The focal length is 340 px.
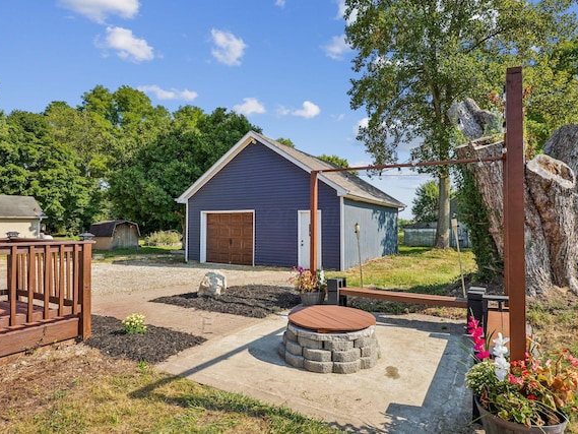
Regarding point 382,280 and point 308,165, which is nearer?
point 382,280

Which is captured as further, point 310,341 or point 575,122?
point 575,122

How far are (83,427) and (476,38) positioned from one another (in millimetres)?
19954

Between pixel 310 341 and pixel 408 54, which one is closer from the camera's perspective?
pixel 310 341

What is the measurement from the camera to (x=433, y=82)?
16.3m

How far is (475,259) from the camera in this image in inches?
285

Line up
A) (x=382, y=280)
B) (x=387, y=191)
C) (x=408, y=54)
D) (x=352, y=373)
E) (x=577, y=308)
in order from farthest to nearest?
(x=387, y=191) > (x=408, y=54) > (x=382, y=280) > (x=577, y=308) > (x=352, y=373)

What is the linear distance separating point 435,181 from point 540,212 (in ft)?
93.9

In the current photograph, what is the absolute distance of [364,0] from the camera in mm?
17095

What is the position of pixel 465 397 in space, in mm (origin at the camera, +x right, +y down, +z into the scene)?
(1597, 1634, 3018)

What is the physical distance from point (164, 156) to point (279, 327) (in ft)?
53.1

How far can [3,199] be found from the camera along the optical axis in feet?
77.2

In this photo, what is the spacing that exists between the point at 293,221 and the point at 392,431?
10.8 metres

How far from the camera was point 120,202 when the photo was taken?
18.9 metres

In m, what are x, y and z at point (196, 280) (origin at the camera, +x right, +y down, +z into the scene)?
(-2.83, 1.93, 10.39)

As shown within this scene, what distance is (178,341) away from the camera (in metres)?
4.49

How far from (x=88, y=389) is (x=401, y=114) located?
61.4 feet

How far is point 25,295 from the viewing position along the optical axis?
5.32 metres

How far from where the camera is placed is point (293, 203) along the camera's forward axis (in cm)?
1320

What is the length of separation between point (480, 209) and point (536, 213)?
1.03 metres

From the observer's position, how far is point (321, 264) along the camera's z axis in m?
12.5

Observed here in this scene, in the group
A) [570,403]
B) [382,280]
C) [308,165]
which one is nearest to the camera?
[570,403]

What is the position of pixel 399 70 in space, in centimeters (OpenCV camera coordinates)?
(545, -719, 1649)
